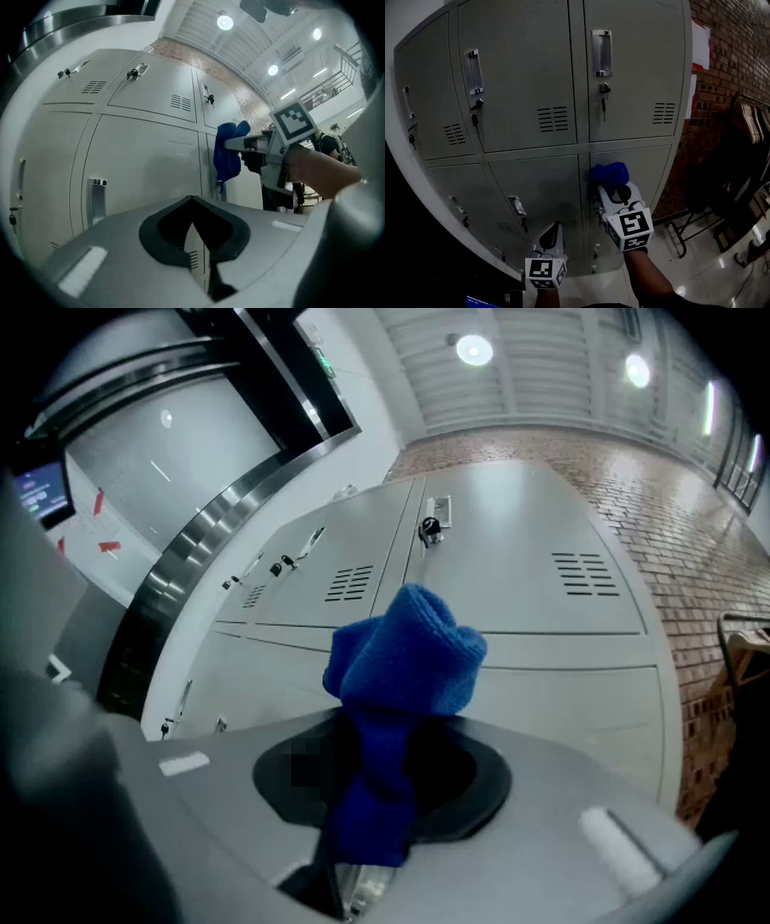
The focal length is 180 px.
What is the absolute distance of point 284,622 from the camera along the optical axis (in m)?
0.268

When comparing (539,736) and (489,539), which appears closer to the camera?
(539,736)

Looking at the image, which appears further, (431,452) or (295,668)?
(431,452)

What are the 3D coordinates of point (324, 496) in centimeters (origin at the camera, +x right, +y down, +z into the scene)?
(-37.2, -71.7, 94.7)

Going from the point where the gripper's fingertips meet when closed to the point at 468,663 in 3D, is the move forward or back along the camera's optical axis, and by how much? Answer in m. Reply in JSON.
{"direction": "back", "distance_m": 0.047}

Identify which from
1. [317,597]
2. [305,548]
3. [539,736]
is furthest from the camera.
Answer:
[305,548]

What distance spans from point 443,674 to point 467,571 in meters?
0.158

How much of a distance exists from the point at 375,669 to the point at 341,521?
0.420 m

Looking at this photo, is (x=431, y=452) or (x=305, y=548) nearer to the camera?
(x=305, y=548)

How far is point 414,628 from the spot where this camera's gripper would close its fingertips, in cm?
6.6

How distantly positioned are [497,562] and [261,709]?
0.336 metres

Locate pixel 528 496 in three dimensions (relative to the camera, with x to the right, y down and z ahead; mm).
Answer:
(227, -190, 215)

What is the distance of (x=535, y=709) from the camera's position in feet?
0.329

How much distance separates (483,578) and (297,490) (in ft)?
3.388

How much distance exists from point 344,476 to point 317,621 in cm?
139.6

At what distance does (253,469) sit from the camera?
0.639 m

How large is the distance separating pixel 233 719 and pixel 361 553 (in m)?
0.326

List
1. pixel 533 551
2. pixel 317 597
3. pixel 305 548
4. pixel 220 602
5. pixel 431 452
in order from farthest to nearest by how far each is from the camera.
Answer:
pixel 431 452, pixel 220 602, pixel 305 548, pixel 317 597, pixel 533 551

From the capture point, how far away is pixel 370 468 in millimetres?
1479

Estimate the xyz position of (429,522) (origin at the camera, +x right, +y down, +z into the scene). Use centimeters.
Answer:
(5.4, -11.6, 20.8)

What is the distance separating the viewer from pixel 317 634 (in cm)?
22.2

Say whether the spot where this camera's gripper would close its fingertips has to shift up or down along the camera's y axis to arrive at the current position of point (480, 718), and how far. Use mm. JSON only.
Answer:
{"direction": "down", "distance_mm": 21}

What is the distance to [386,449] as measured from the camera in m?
1.911

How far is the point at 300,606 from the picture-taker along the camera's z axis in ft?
0.896

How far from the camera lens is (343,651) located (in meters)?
0.099

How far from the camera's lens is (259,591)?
0.380m

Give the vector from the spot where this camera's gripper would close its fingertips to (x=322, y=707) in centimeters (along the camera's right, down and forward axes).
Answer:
(-5.8, 3.9, 6.0)
